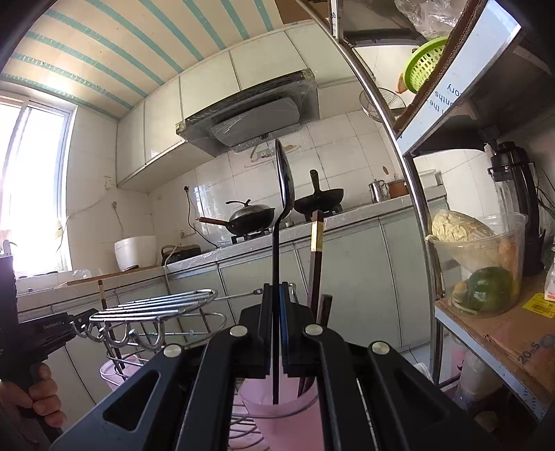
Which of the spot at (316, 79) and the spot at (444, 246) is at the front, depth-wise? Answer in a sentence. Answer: Comparing the spot at (316, 79) and the spot at (444, 246), the smaller distance from the camera belongs to the spot at (444, 246).
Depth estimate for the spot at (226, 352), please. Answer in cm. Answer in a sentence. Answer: From the viewpoint of this photo, the spot at (226, 352) is 6.6 centimetres away.
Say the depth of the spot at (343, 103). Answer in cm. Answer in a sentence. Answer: The distance from the camera to the spot at (343, 103) is 123.4 centimetres.
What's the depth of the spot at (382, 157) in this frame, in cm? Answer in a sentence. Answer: The camera sees the spot at (382, 157) at a depth of 132.4 centimetres.
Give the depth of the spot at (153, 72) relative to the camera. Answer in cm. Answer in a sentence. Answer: The spot at (153, 72) lies at roughly 111.5 centimetres from the camera.
